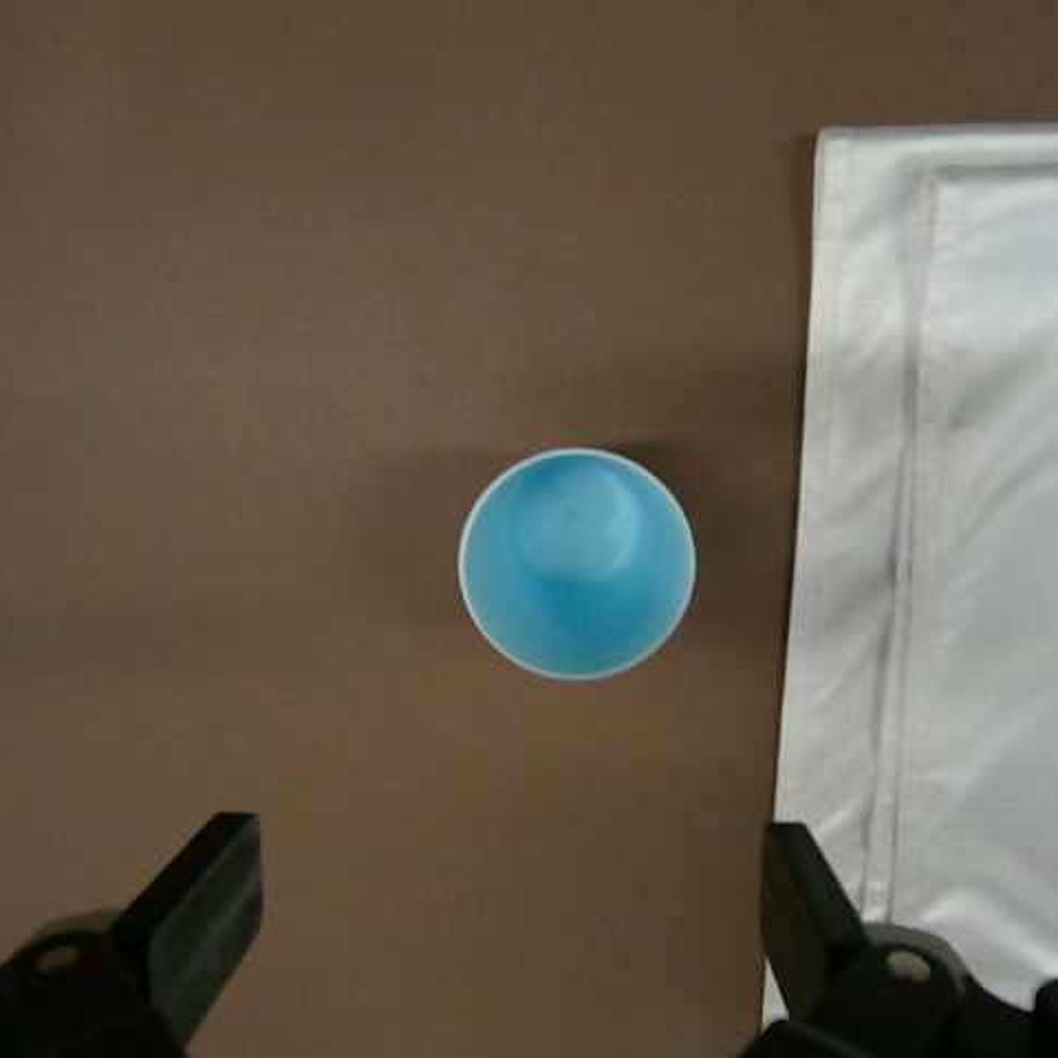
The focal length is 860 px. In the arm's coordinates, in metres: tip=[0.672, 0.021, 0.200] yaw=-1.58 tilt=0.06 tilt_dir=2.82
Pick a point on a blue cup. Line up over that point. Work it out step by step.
Blue cup: pixel (576, 556)
Going straight down, the gripper lands at: (543, 668)
Gap right in the picture ≈ 0.010 m
Gap up in the picture ≈ 0.025 m
Picture right, in the arm's axes = (cos(yaw), sin(yaw)) = (cos(-1.58), sin(-1.58)) = (-0.009, -1.000)
Picture up, in the arm's axes = (-sin(yaw), cos(yaw)) = (1.000, -0.009)
Move = gap right × picture right + gap up × picture up = 0.010 × (-0.009, -1.000) + 0.025 × (1.000, -0.009) = (0.025, -0.010) m
Target = tip + move = (0.672, 0.021) + (0.025, -0.010) = (0.697, 0.011) m
Length of the move = √(0.025² + (-0.010)²) = 0.027 m
Already lined up (within 0.02 m)? 0.027 ≥ 0.02, so no
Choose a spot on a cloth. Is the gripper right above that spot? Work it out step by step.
Cloth: pixel (1023, 748)
Going straight down, the gripper lands at: (543, 668)
Gap right in the picture ≈ 0.205 m
Gap up in the picture ≈ -0.064 m
Picture right, in the arm's axes = (cos(yaw), sin(yaw)) = (cos(-1.58), sin(-1.58)) = (-0.009, -1.000)
Picture up, in the arm's axes = (-sin(yaw), cos(yaw)) = (1.000, -0.009)
Move = gap right × picture right + gap up × picture up = 0.205 × (-0.009, -1.000) + (-0.064) × (1.000, -0.009) = (-0.066, -0.204) m
Target = tip + move = (0.672, 0.021) + (-0.066, -0.204) = (0.606, -0.183) m
Length of the move = √((-0.066)² + (-0.204)²) = 0.214 m
Lined up (within 0.02 m)? 0.214 ≥ 0.02, so no
